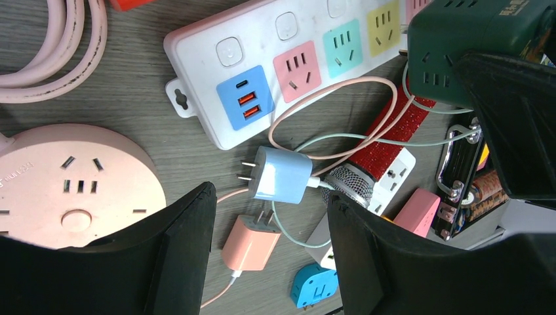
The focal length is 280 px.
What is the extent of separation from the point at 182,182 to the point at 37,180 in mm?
90

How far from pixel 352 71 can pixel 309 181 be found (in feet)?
0.320

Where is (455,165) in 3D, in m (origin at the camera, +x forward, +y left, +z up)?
(0.400, -0.252, -0.011)

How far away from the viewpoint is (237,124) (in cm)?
18.9

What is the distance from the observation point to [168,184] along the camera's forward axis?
21.6cm

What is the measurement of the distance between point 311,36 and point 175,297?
172 mm

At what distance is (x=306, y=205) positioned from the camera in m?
0.305

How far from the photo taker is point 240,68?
0.175 meters

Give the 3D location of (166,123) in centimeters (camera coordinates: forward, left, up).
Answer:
(19.7, 7.7, 2.4)

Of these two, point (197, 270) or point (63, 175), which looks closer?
point (197, 270)

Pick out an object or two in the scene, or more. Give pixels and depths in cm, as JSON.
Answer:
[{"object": "pink charger", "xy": [249, 243], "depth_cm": 24.7}, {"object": "round pink socket", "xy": [72, 184], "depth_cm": 15.6}, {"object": "blue charger", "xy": [282, 174], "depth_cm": 22.8}]

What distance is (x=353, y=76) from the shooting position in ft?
0.738

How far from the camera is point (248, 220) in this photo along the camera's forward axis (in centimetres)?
25.7

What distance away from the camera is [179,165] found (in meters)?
0.214

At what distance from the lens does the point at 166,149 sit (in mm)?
204

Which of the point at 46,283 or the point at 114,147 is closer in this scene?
the point at 46,283

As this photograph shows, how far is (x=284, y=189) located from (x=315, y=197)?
8.2cm

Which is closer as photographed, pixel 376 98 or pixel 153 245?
pixel 153 245
